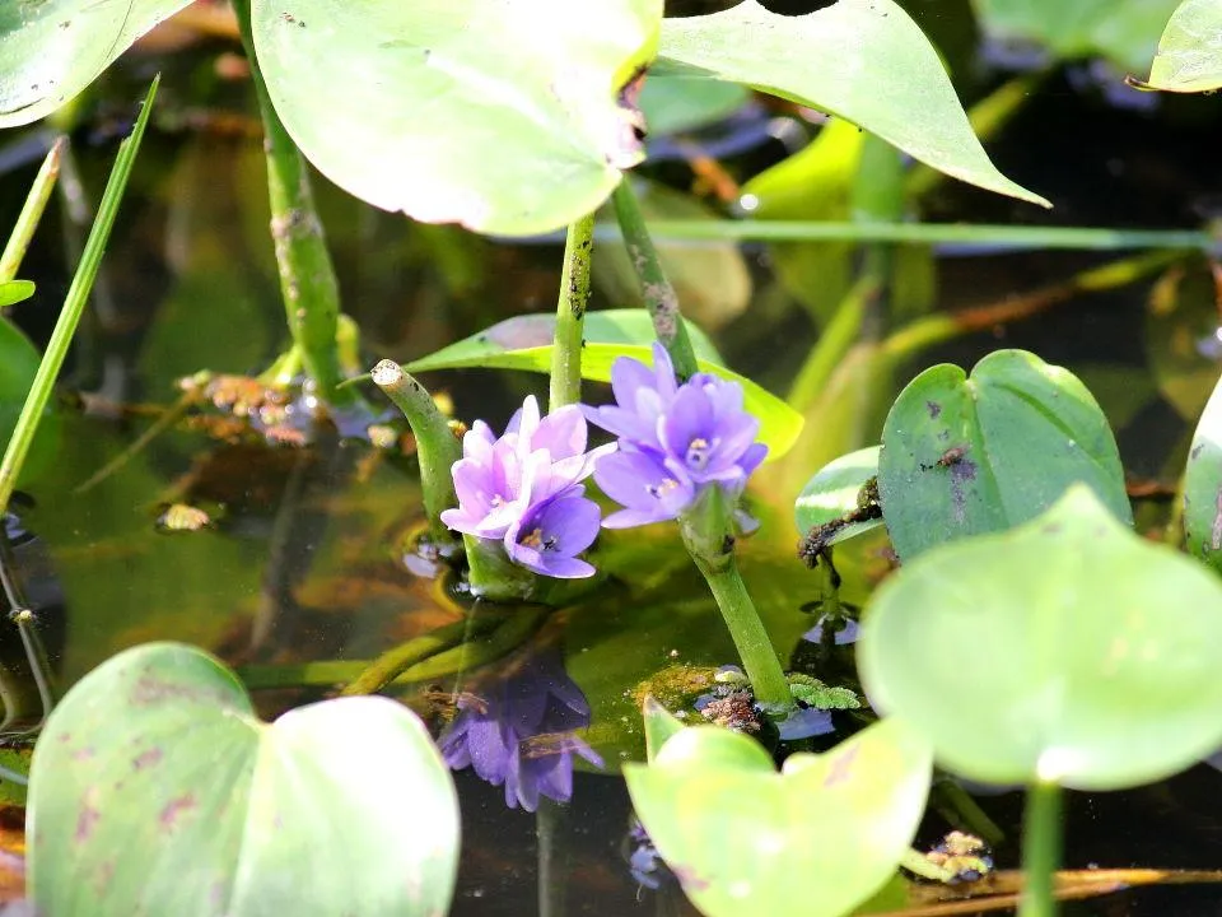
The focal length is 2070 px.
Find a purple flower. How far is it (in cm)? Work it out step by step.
Position in the image: (530, 489)
Opposite edges: (511, 418), (555, 576)
Span in the image = √((555 - 511)² + (576 - 418)²) = 164 px
True span ≈ 3.5 cm
Distance = focal length × true span / span in the image = 2070 × 3.5 / 164 = 44.2 cm
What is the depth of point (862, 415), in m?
0.571
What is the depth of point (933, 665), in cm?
32.1
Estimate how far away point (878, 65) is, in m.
0.435
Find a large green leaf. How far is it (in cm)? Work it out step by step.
Position in the image: (990, 450)
Opposite edges: (878, 480), (1105, 419)
Span in the image = √((1105 - 878)² + (480 - 419)²) = 235 px
True span ≈ 4.9 cm
Distance = focal length × true span / span in the image = 2070 × 4.9 / 235 = 43.2 cm
